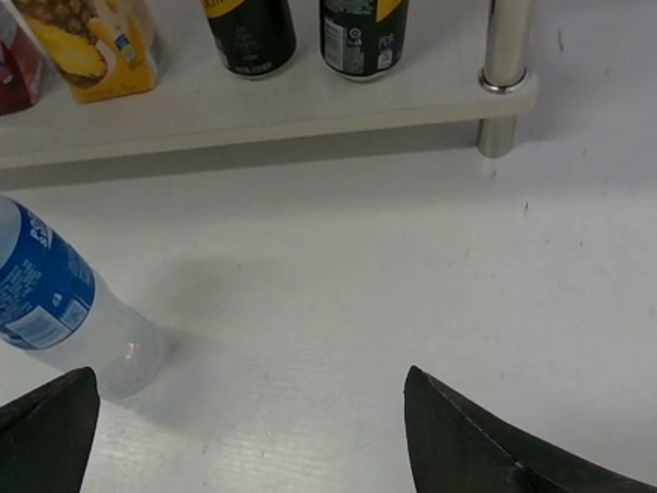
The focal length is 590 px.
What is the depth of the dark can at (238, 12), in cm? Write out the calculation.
True size: about 5.3 cm
Edges: (209, 19), (286, 1)
Size in pixels = sqrt((286 - 209)^2 + (19 - 1)^2) = 79 px
Distance from the camera = focal length * true size / size in pixels = 590 * 5.3 / 79 = 39.6 cm
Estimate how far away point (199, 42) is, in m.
0.462
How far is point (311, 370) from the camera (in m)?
0.392
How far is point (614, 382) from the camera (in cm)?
34.1
